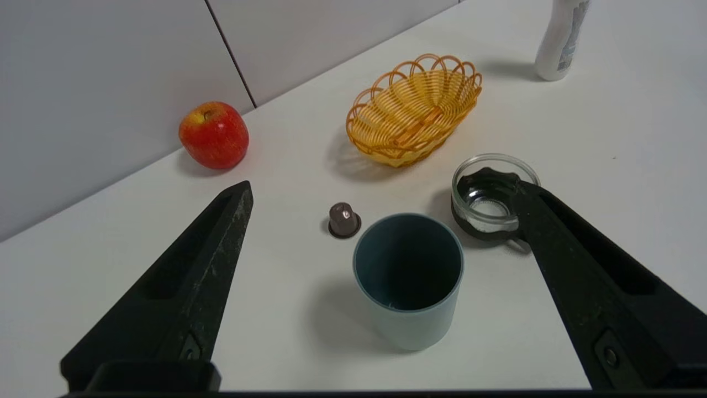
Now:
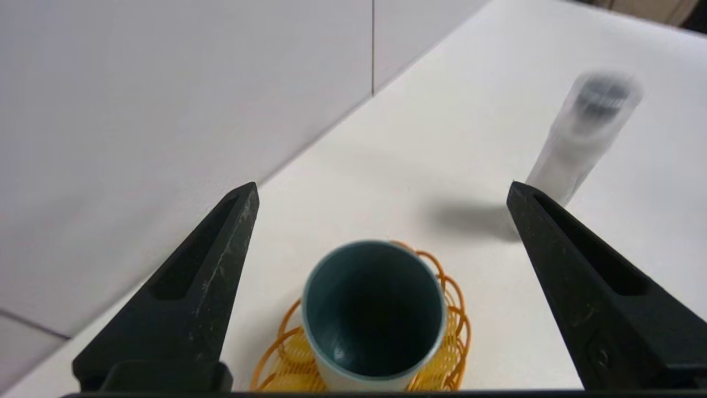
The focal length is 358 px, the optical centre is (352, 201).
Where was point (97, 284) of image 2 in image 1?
[275, 79]
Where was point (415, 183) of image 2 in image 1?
[476, 52]
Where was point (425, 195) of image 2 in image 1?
[481, 58]
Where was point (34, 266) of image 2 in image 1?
[255, 50]
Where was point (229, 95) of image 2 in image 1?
out of view
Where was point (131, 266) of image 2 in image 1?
[293, 76]
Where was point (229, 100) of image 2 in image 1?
out of view
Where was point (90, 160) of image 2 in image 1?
out of view
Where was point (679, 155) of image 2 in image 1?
out of view
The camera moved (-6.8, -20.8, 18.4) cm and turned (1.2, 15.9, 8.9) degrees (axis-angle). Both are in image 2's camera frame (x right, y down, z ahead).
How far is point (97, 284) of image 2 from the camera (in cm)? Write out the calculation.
In image 1: (275, 79)
Lens distortion: small
Corrected for the turn = (275, 79) rotated by (-1.2, -15.9, -8.9) degrees = (142, 97)
Disparity in y = 97 - 284 = -187 px
Pixels from centre = 97 - 201 = -104 px
Depth = (focal length × move down - pixels from centre × move ahead) / disparity = (358 × (-20.8) - (-104) × 18.4) / (-187) = (-7446.4 - (-1913.6)) / (-187) = -5532.8 / (-187) = 29.6 cm
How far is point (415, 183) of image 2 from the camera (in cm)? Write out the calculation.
In image 1: (476, 52)
Lens distortion: small
Corrected for the turn = (476, 52) rotated by (-1.2, -15.9, -8.9) degrees = (350, 58)
Disparity in y = 58 - 183 = -125 px
Pixels from centre = 58 - 201 = -143 px
Depth = (focal length × move down - pixels from centre × move ahead) / disparity = (358 × (-20.8) - (-143) × 18.4) / (-125) = (-7446.4 - (-2631.2)) / (-125) = -4815.2 / (-125) = 38.5 cm
